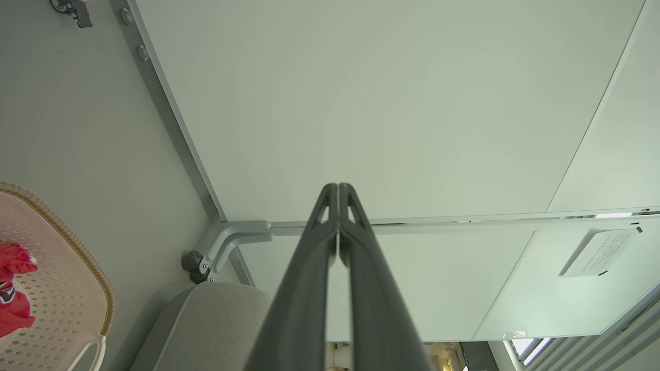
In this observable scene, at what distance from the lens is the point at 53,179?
1.409 feet

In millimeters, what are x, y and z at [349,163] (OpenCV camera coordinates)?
(59, -41, 752)

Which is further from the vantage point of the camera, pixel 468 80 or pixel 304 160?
pixel 304 160

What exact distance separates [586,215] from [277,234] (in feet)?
3.503

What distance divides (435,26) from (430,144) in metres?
0.294

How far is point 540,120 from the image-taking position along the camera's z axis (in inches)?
25.22

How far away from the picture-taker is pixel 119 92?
57.2cm

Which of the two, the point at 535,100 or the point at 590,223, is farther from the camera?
the point at 590,223

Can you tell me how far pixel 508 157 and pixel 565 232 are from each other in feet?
1.465

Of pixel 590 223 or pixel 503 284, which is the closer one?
pixel 590 223

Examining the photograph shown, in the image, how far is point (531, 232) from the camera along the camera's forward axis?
33.94 inches

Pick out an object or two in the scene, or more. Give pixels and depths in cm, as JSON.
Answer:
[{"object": "basket", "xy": [77, 253], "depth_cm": 33.8}]

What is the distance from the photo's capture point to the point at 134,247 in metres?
0.600

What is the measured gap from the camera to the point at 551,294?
1.080 m

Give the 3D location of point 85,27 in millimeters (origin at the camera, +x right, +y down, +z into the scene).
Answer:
(-507, -311, 488)

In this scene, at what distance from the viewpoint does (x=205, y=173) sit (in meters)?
0.785

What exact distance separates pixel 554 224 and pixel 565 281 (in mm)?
399

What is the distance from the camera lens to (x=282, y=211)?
0.865m
